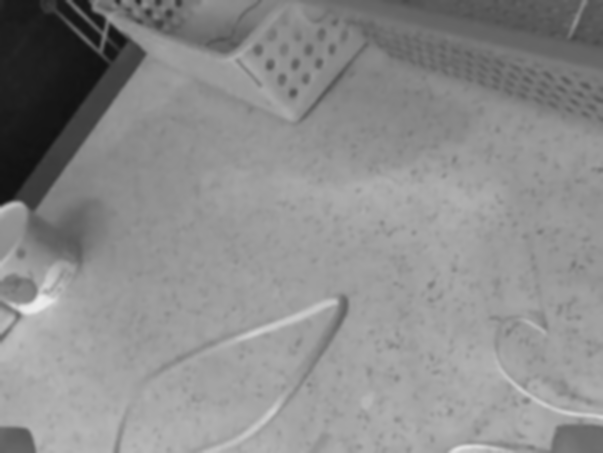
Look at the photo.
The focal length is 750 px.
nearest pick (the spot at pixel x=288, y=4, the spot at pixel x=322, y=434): spot at pixel x=322, y=434
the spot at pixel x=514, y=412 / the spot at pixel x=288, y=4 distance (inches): 11.5
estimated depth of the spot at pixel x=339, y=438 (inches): 15.1
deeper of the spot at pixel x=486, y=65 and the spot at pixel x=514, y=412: spot at pixel x=486, y=65
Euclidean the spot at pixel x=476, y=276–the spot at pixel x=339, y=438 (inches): 4.3
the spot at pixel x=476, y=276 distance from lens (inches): 15.4
